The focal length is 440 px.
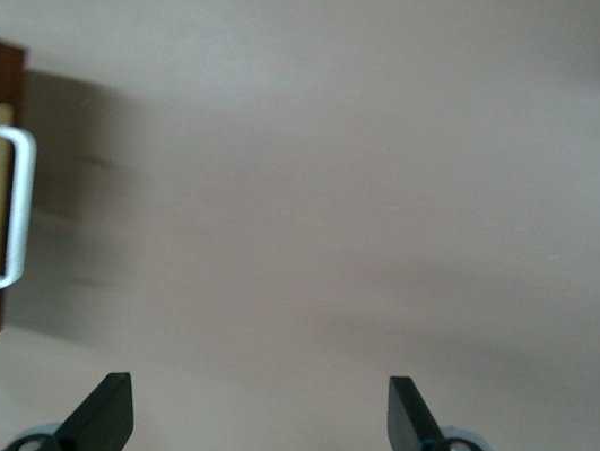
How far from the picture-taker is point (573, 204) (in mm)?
510

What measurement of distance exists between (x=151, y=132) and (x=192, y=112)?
0.195 feet

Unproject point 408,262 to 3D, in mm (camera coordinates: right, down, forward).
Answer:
(134, 46, 545)

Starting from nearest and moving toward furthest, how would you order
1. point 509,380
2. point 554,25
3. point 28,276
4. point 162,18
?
point 554,25, point 162,18, point 509,380, point 28,276

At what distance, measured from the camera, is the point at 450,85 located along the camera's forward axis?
1.638 feet

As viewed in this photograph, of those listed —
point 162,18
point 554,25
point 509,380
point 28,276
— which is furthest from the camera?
point 28,276

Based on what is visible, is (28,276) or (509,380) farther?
(28,276)

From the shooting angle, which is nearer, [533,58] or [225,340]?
[533,58]

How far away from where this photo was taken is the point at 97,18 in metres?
0.525

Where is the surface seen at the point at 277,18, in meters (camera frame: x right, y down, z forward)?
(-0.026, -0.239, 0.505)

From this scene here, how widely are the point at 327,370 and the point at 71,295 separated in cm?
36.8

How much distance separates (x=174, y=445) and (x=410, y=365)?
0.363 m

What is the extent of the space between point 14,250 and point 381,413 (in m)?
0.487

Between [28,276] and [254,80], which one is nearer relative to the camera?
[254,80]

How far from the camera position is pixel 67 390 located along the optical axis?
63.4cm

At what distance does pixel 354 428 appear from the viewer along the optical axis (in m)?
0.597

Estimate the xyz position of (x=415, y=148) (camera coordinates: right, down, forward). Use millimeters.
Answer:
(135, -90, 517)

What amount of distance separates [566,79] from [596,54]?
37 mm

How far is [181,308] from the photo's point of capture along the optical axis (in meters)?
0.589

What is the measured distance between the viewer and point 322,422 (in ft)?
1.970

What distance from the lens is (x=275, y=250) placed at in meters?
0.560

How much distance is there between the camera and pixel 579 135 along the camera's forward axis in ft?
1.625
